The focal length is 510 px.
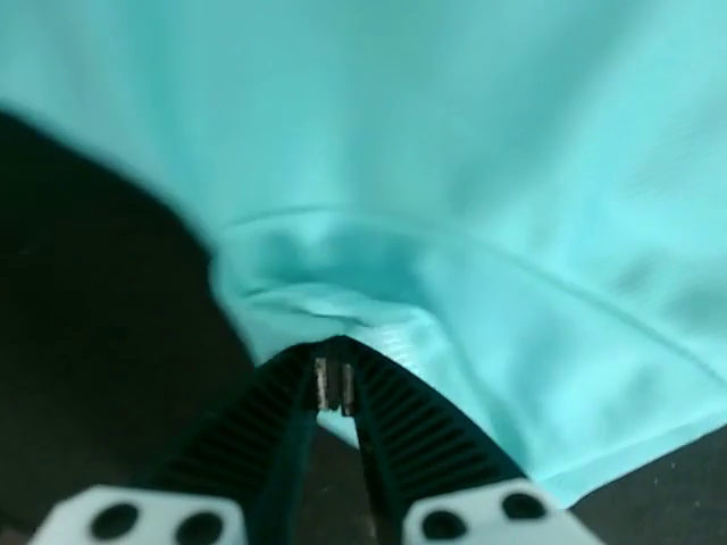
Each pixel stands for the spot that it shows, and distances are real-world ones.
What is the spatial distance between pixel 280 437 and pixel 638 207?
0.325 feet

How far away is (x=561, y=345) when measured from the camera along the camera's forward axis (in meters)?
0.144

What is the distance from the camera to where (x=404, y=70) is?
116 millimetres

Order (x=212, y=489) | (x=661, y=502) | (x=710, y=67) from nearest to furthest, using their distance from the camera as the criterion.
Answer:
1. (x=212, y=489)
2. (x=710, y=67)
3. (x=661, y=502)

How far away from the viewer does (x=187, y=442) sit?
90 mm

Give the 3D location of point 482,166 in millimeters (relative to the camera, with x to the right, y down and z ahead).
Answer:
(30, -24, 125)

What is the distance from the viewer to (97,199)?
0.135m

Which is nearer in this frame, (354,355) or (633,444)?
(354,355)

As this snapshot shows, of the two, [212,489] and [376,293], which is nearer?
[212,489]

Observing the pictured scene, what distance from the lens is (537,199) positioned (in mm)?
126

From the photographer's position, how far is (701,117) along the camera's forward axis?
115mm

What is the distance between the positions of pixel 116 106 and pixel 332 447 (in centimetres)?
12.3

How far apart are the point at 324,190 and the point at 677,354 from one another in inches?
4.20

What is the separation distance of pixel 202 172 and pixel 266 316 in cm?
4.2

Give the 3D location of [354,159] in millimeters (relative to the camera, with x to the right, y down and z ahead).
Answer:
(-1, -26, 126)

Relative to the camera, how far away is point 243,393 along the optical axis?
0.340 feet

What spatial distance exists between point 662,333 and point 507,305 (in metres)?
0.043

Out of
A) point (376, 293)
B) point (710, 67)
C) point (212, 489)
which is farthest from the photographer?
point (376, 293)

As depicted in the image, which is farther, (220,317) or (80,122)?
(220,317)

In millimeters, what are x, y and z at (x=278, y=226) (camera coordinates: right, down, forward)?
(-21, -10, 134)

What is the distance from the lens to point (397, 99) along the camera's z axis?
0.119 m

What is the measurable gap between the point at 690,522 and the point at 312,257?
0.565 ft

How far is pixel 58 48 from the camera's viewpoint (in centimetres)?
11.4
